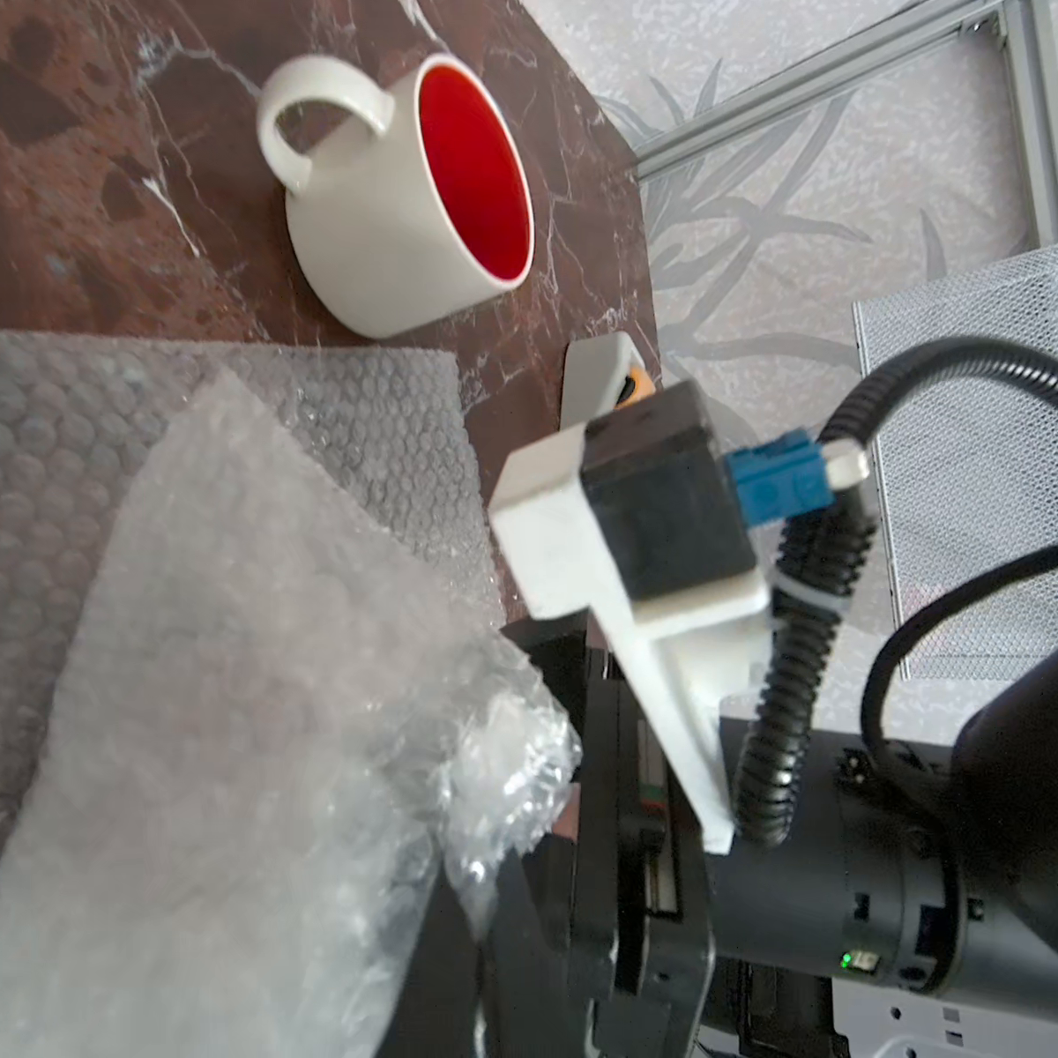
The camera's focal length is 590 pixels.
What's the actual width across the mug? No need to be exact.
107 millimeters
